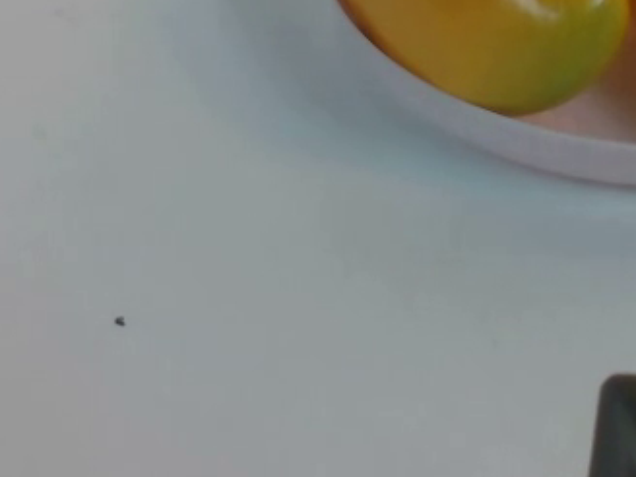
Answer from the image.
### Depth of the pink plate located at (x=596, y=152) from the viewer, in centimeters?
It's 30.9 cm away.

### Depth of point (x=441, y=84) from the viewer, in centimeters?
It's 31.7 cm away.

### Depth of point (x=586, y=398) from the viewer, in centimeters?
It's 27.3 cm away.

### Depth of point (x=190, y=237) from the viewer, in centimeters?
It's 30.6 cm away.

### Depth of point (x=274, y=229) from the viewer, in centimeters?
It's 31.0 cm away.

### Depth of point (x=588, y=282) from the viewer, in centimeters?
It's 29.9 cm away.

